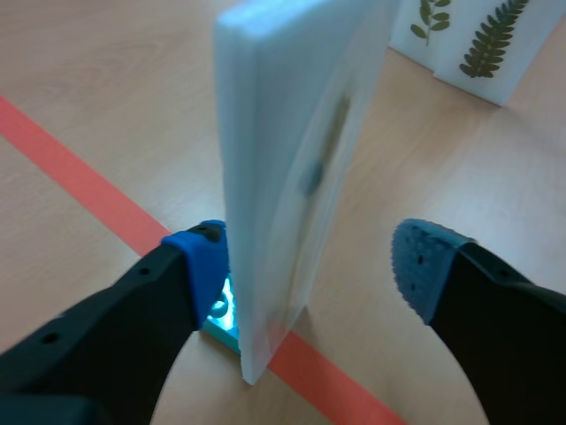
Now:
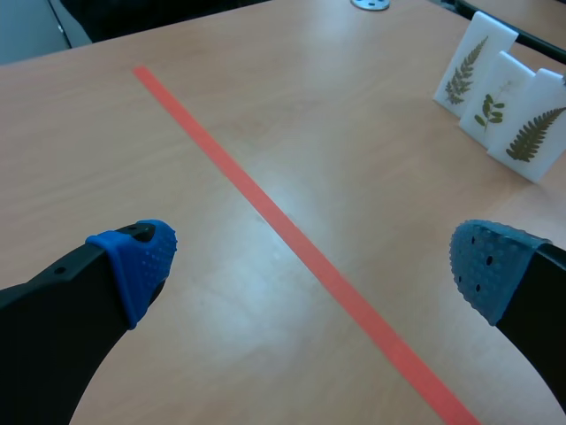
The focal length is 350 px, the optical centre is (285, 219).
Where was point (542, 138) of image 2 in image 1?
[508, 38]
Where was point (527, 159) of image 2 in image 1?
[489, 74]
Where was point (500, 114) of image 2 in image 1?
[445, 16]
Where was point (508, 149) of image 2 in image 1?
[462, 64]
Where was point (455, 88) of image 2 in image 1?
out of view
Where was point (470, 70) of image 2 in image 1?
out of view
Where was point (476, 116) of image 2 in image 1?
[412, 26]
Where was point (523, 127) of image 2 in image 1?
[480, 27]
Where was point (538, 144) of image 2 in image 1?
[503, 48]
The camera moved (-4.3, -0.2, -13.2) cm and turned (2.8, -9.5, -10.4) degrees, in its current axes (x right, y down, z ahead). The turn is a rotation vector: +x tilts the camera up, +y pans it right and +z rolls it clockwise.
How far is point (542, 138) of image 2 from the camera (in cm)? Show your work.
In image 1: (508, 38)
Lens distortion: small
Corrected for the turn = (508, 38) rotated by (-2.8, 9.5, 10.4) degrees = (626, 89)
Disparity in x = 626 - 542 = 84 px
Pixels from centre = 626 - 285 = 341 px
Depth = (focal length * move right - pixels from centre * move ahead) / disparity = (350 * (-4.3) - 341 * (-13.2)) / 84 = (-1505 - (-4501.2)) / 84 = 2996.2 / 84 = 35.7 cm
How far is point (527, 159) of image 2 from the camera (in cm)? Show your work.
In image 1: (489, 74)
Lens distortion: small
Corrected for the turn = (489, 74) rotated by (-2.8, 9.5, 10.4) degrees = (596, 125)
Disparity in x = 596 - 527 = 69 px
Pixels from centre = 596 - 285 = 311 px
Depth = (focal length * move right - pixels from centre * move ahead) / disparity = (350 * (-4.3) - 311 * (-13.2)) / 69 = (-1505 - (-4105.2)) / 69 = 2600.2 / 69 = 37.7 cm
